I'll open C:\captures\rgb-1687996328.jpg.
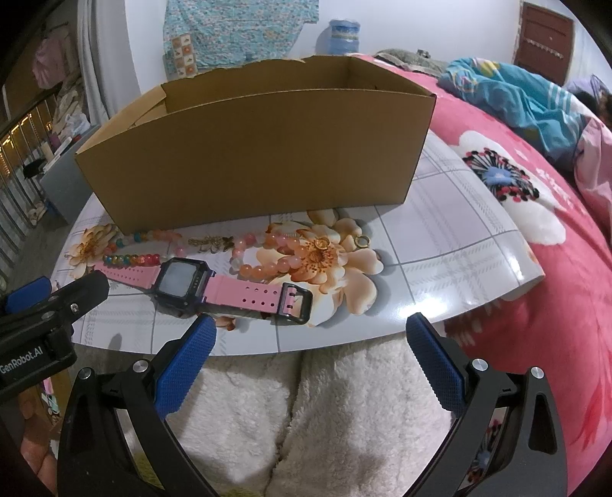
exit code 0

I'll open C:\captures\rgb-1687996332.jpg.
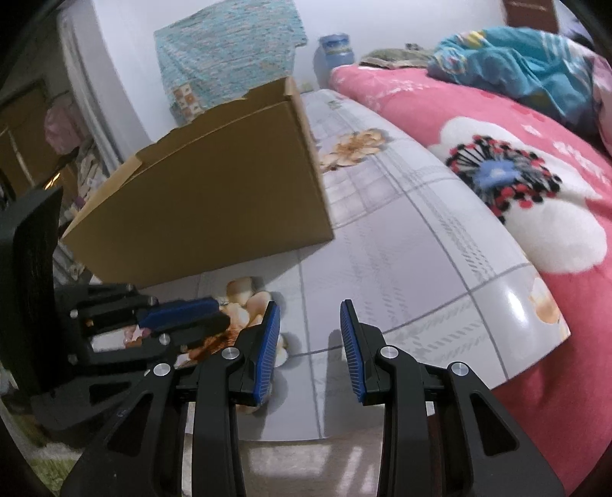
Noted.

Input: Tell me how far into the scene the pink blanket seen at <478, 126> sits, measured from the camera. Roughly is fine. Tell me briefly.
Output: The depth is 19 cm.
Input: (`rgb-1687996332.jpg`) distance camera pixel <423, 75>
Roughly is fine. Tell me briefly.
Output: 47 cm from the camera.
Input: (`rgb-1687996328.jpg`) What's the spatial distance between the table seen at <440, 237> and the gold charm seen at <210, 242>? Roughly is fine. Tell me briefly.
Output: Roughly 21 cm.
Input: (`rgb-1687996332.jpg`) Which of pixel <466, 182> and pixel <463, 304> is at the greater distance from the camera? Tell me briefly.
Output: The farther one is pixel <466, 182>.
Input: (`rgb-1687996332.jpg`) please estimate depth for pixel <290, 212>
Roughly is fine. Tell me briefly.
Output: It's roughly 17 cm from the lens.
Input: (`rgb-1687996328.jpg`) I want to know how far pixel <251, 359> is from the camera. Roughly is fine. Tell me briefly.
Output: 14 cm from the camera.
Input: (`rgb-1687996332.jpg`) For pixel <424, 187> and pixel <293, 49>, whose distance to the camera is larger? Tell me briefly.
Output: Pixel <293, 49>, by depth.
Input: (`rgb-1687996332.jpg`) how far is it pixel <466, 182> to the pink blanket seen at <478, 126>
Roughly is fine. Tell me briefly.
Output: Close to 9 cm.
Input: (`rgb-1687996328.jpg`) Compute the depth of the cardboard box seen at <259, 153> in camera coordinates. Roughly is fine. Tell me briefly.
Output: Estimated at 16 cm.
